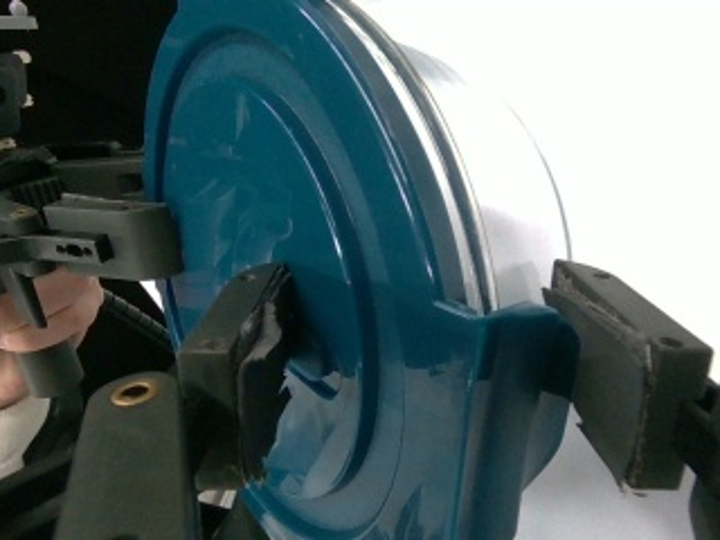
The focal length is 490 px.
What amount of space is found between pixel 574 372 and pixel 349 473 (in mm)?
46

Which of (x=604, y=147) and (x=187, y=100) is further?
(x=604, y=147)

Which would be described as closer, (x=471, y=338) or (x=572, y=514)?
(x=471, y=338)

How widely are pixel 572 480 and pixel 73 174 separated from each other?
0.718 ft

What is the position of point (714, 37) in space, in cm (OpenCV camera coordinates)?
(11.0, -7.2, 14.7)

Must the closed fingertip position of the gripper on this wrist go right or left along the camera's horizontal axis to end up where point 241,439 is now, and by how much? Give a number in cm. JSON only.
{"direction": "left", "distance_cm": 2.9}

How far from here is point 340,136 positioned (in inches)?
3.20

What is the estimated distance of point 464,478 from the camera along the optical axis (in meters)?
0.072

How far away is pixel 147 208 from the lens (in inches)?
5.88

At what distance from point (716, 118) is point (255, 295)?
0.473 ft

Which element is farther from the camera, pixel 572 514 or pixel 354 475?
pixel 572 514

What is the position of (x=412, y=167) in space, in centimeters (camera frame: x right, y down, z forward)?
(0.8, -1.5, 7.3)

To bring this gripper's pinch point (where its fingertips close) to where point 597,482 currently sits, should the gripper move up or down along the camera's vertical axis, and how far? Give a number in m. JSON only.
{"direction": "down", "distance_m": 0.054}

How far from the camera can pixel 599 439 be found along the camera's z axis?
0.075 m

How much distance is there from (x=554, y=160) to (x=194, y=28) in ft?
0.421

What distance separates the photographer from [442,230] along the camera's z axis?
0.237 ft

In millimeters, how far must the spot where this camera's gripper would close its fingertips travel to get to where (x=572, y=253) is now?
78

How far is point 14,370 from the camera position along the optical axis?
0.243 m

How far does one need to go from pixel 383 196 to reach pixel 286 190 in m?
0.027

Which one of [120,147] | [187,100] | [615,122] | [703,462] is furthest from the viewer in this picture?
[120,147]

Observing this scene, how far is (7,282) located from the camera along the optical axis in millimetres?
176

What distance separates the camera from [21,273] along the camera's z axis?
0.166m

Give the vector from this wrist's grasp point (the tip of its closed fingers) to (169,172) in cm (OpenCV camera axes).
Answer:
(-7.4, -3.8, 4.7)

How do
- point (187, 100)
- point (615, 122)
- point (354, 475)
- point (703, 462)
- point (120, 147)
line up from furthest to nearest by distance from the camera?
point (120, 147)
point (615, 122)
point (187, 100)
point (354, 475)
point (703, 462)

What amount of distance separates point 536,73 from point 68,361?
25.3cm

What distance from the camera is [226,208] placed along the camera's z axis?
0.125 metres

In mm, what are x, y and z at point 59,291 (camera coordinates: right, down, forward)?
(-131, 9, 217)
